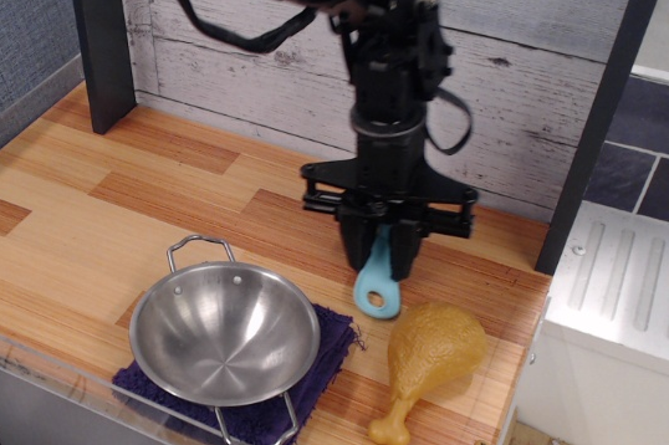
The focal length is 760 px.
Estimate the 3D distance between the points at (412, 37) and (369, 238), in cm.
13.5
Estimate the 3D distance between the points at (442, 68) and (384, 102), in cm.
3.4
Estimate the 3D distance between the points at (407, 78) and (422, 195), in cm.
7.6
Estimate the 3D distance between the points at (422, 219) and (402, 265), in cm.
3.9
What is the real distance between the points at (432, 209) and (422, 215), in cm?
1.2
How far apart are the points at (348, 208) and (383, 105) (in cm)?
7.5
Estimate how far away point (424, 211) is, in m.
0.428
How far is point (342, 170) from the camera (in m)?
0.439
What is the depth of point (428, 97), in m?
0.377
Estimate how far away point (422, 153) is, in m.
0.439
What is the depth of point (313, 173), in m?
0.440
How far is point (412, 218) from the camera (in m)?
0.427
